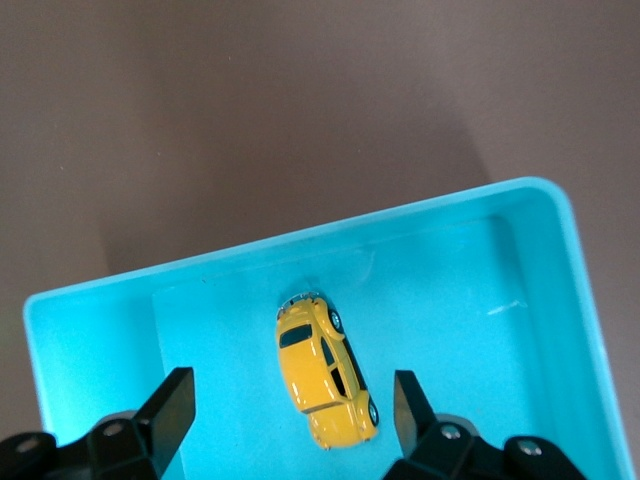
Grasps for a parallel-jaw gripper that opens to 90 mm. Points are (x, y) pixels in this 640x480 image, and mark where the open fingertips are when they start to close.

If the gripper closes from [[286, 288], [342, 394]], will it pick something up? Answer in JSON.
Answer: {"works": false, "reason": "finger_hits_object"}

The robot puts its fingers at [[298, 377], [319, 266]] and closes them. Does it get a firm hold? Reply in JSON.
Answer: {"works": false, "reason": "finger_hits_object"}

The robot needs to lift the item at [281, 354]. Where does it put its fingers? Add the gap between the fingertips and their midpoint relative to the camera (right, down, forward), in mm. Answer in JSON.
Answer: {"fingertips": [[287, 395], [368, 342]], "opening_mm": 79, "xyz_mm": [3, 93, 280]}

